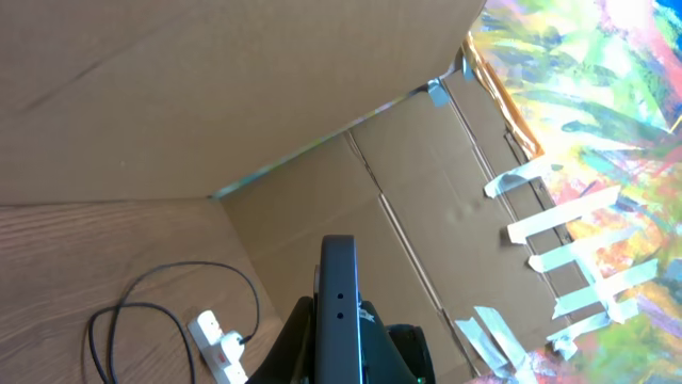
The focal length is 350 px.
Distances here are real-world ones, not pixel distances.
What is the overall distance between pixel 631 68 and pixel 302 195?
0.986 metres

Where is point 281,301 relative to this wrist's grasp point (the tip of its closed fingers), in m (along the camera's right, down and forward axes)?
(-0.178, 0.290, 0.936)

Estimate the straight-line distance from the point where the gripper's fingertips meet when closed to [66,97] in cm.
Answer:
34.6

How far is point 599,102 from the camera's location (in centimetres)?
95.4

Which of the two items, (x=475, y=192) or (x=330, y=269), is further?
(x=475, y=192)

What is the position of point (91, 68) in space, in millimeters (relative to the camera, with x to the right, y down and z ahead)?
(-212, -105, 290)

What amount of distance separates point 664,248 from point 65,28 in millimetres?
1305

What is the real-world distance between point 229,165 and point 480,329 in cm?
80.7

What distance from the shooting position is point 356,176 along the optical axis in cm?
101.1

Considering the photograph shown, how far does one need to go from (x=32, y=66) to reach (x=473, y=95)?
963 millimetres

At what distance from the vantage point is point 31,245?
43.4 centimetres

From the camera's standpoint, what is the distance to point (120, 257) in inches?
22.11

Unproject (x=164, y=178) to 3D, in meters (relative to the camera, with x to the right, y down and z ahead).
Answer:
(-0.328, -0.026, 0.639)

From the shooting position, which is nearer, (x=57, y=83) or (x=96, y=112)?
(x=57, y=83)

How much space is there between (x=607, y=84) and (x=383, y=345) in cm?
119.6

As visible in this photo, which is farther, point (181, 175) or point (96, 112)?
point (181, 175)

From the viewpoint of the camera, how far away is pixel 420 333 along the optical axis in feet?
1.079

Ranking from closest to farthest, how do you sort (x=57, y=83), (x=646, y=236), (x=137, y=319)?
(x=57, y=83) → (x=137, y=319) → (x=646, y=236)

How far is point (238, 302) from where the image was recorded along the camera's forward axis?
33.15 inches

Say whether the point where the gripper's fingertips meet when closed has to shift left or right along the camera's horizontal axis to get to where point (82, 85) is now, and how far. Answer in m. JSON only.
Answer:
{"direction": "left", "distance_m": 0.229}

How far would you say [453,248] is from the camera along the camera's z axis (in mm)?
983

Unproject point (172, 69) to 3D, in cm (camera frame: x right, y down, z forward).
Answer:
(-17.1, -12.3, 34.6)

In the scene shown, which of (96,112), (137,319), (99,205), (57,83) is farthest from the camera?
(99,205)

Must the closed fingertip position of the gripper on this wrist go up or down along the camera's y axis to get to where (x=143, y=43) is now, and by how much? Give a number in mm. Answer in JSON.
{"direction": "up", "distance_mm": 161}

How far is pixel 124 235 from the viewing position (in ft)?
1.953

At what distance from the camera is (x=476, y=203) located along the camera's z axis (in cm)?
98.0

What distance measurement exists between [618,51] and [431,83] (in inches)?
20.45
